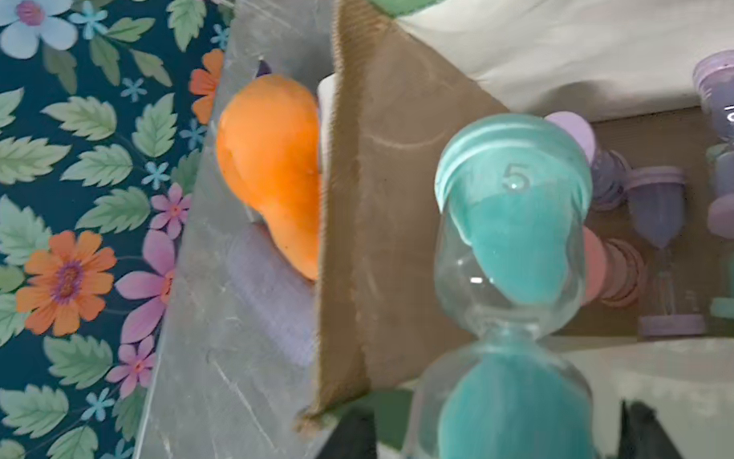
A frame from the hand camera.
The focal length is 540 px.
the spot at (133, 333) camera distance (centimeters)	76.1
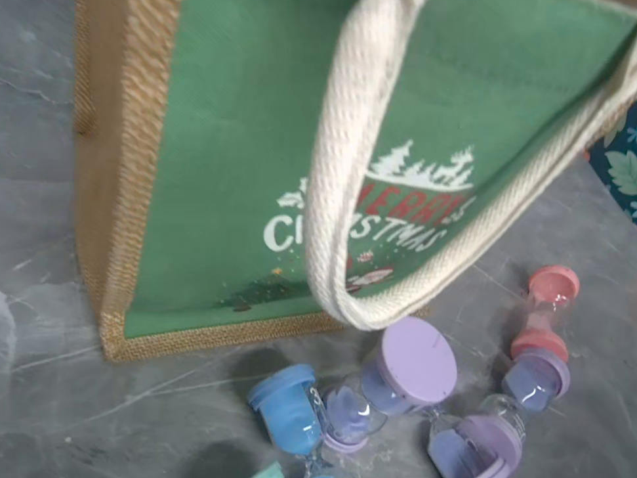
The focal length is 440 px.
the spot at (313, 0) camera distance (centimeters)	13.2
